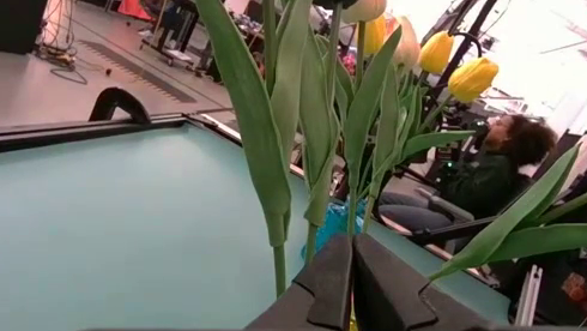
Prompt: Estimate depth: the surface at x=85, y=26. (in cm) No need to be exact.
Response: 486

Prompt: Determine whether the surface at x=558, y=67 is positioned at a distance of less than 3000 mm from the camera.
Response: no

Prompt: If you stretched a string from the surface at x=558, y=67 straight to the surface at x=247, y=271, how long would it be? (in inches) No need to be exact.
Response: 199

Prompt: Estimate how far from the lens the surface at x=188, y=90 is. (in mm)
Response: 4617

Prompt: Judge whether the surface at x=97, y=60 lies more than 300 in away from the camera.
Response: no

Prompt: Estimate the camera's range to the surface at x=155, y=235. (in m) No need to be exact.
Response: 0.43

